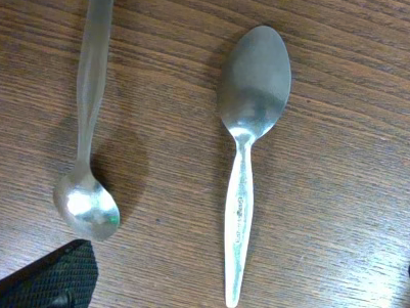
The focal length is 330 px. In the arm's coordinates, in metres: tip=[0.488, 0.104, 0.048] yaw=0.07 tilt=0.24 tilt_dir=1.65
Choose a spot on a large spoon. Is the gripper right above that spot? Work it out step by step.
Large spoon: at (246, 148)
Going straight down, the gripper lands at: (253, 194)
Error right in the picture: about -0.004 m
Error up in the picture: about 0.021 m
Picture right, in the arm's axes = (cos(yaw), sin(yaw)) = (cos(0.07), sin(0.07)) = (0.998, 0.070)
Picture up, in the arm's axes = (-sin(yaw), cos(yaw)) = (-0.070, 0.998)
Move = error right * picture right + error up * picture up = -0.004 * (0.998, 0.070) + 0.021 * (-0.070, 0.998) = (-0.005, 0.021) m
New position = tip + move = (0.488, 0.104) + (-0.005, 0.021) = (0.483, 0.125) m
Length of the move = sqrt((-0.005)^2 + 0.021^2) = 0.022 m
Lined up (within 0.02 m)? 0.022 >= 0.02, so no
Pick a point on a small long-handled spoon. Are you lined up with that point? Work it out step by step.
Small long-handled spoon: at (89, 107)
Going straight down, the gripper lands at: (253, 194)
Error right in the picture: about -0.064 m
Error up in the picture: about 0.038 m
Picture right, in the arm's axes = (cos(yaw), sin(yaw)) = (cos(0.07), sin(0.07)) = (0.998, 0.070)
Picture up, in the arm's axes = (-sin(yaw), cos(yaw)) = (-0.070, 0.998)
Move = error right * picture right + error up * picture up = -0.064 * (0.998, 0.070) + 0.038 * (-0.070, 0.998) = (-0.067, 0.033) m
New position = tip + move = (0.488, 0.104) + (-0.067, 0.033) = (0.421, 0.137) m
Length of the move = sqrt((-0.067)^2 + 0.033^2) = 0.075 m
Lined up (within 0.02 m)? 0.075 >= 0.02, so no
